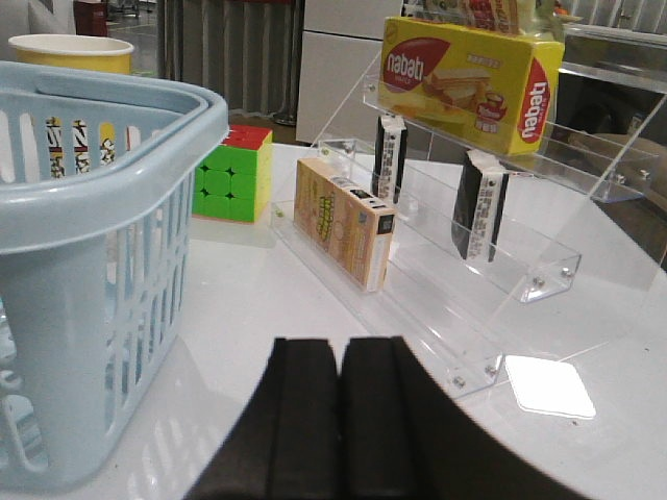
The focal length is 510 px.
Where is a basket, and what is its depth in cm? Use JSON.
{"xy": [94, 242], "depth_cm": 20.7}
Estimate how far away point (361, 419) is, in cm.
8.6
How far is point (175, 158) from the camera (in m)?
0.241
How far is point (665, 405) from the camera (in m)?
0.392
